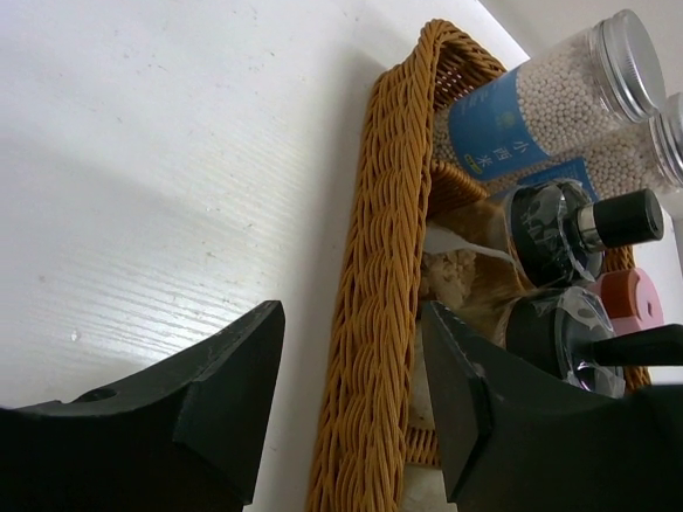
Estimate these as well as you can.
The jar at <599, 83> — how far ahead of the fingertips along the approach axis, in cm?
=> I'd say 13.3cm.
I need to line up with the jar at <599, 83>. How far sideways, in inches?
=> It comes to 4.9in right.
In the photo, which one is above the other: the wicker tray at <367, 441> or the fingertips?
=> In the photo, the fingertips are above the wicker tray at <367, 441>.
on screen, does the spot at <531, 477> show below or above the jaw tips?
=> In the image, the spot at <531, 477> is below the jaw tips.
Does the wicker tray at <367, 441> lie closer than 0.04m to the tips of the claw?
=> No.
